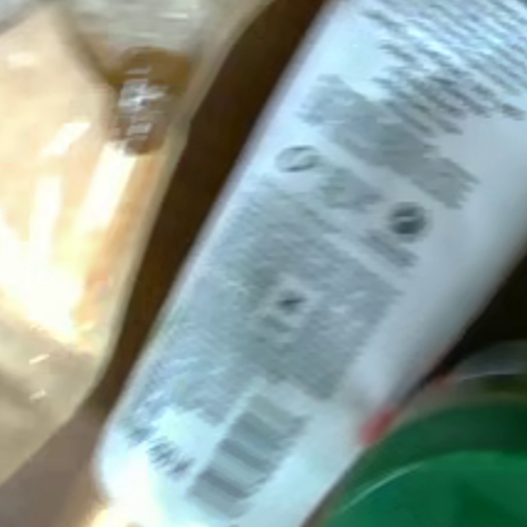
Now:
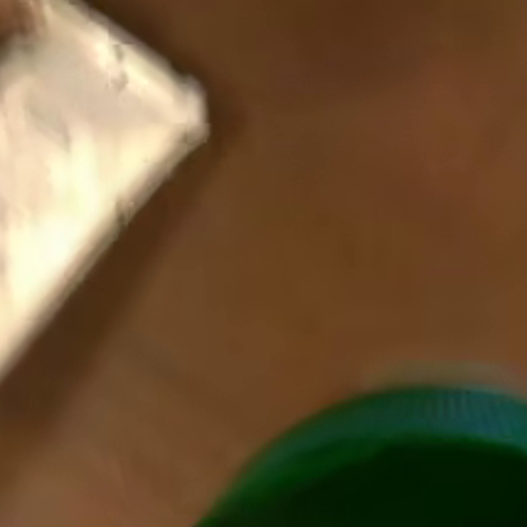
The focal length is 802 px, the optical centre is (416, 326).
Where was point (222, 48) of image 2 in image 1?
out of view
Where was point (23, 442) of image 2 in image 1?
hidden
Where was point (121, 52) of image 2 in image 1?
out of view
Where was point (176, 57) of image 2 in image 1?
out of view
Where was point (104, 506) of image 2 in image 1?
out of view
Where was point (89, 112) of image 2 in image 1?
out of view
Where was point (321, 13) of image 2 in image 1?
out of view
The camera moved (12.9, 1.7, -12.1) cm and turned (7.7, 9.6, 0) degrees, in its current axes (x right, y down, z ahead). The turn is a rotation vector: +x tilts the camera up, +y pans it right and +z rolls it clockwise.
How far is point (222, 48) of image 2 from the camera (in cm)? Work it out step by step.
Match in image 1: out of view, so can't triangulate
Estimated depth ≈ 30.8 cm
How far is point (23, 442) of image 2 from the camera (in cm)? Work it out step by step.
Match in image 1: hidden, so can't triangulate
Estimated depth ≈ 31.7 cm
